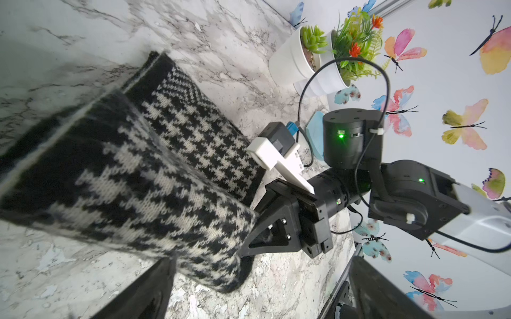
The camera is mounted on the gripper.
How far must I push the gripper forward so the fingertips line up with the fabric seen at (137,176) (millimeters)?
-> 34 mm
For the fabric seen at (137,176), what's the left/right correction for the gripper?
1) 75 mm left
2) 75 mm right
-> 1) 75 mm left
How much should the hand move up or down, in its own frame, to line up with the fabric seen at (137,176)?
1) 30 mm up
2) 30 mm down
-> 1) 30 mm up
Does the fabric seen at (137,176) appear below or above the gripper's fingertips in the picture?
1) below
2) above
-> 2) above
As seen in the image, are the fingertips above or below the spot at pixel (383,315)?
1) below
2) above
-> 2) above
